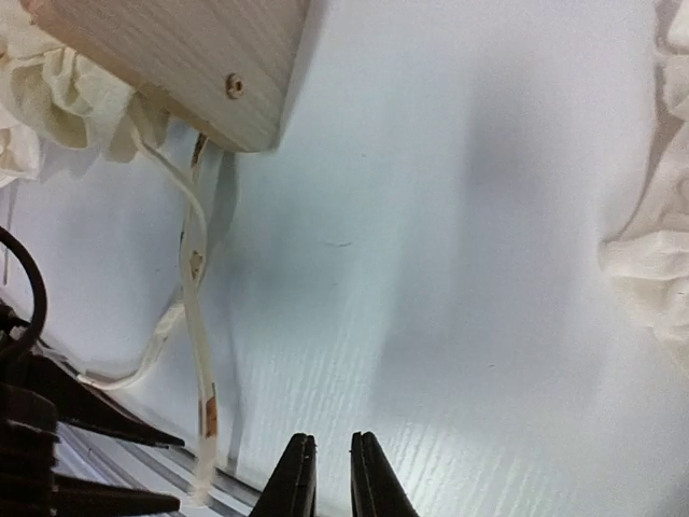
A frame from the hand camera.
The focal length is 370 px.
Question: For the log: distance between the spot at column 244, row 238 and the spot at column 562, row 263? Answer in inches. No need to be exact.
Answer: 6

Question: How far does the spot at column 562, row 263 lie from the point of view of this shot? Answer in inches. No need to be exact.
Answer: 6

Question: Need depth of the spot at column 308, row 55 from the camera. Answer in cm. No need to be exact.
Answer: 20

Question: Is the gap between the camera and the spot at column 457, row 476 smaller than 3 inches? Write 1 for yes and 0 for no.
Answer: 0

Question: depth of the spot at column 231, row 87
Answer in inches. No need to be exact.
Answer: 6

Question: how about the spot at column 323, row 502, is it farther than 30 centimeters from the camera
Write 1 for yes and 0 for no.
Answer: 0

